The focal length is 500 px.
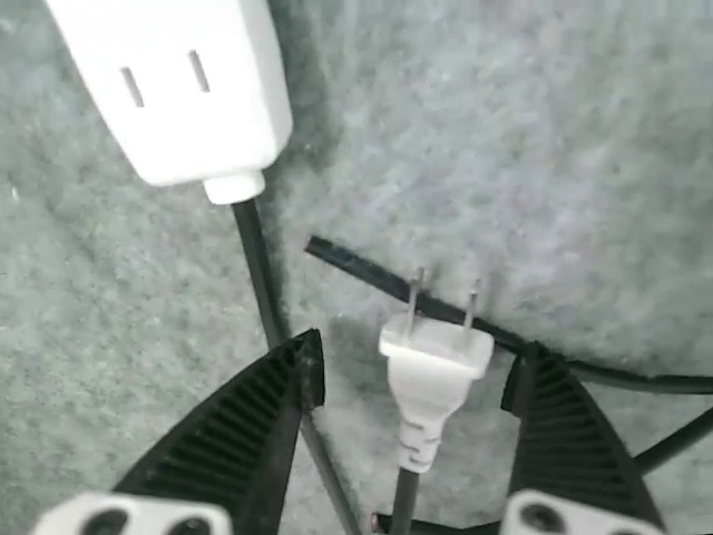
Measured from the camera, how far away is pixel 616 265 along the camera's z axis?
11.2 cm

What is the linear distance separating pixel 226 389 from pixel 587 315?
8.3 cm

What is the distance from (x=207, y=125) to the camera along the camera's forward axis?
86mm

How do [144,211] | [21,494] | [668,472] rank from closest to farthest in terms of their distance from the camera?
1. [144,211]
2. [668,472]
3. [21,494]

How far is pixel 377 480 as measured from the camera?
15.5cm

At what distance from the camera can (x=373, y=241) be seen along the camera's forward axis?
0.378 ft

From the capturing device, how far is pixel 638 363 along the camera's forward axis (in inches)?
4.89

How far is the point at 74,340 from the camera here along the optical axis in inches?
5.43

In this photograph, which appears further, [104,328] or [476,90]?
[104,328]

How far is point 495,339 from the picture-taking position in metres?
0.123

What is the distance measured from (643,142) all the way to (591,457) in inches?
2.37

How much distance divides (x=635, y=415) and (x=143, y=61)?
0.455 feet

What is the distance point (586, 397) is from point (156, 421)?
0.392 ft

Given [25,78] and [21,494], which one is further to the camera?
[21,494]

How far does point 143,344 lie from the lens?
137 mm

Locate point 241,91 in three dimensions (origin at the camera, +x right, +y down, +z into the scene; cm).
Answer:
(-2.1, -2.9, 8.3)

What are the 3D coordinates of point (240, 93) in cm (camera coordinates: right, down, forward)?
(-2.1, -2.9, 8.3)

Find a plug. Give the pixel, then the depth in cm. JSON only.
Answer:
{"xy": [436, 361], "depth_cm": 10.9}
